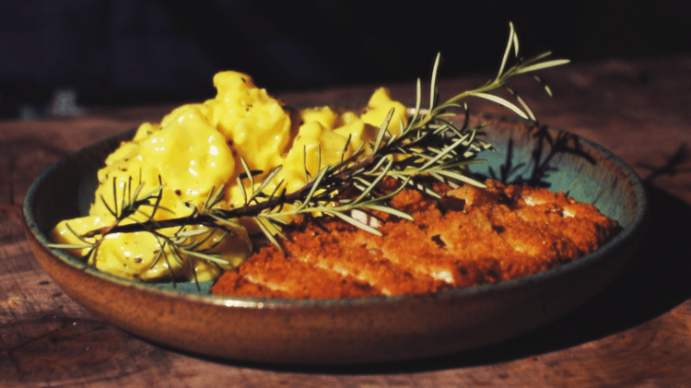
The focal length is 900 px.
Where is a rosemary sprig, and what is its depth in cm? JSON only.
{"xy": [345, 175], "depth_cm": 36.6}
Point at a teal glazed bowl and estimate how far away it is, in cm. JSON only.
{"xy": [356, 313], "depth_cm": 29.8}
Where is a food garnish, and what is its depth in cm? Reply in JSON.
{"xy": [272, 172], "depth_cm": 36.3}
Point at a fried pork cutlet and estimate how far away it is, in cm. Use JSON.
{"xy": [427, 244], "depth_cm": 34.7}
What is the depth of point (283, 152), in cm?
40.4
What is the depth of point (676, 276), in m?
0.399
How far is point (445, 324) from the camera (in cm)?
30.4
